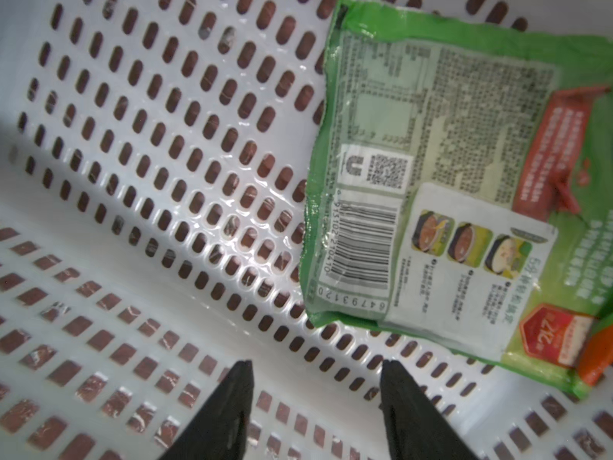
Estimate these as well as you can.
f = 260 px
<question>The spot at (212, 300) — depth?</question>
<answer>~139 mm</answer>
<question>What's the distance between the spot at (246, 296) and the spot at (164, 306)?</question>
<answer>~41 mm</answer>
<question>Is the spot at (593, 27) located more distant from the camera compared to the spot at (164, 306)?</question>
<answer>no</answer>
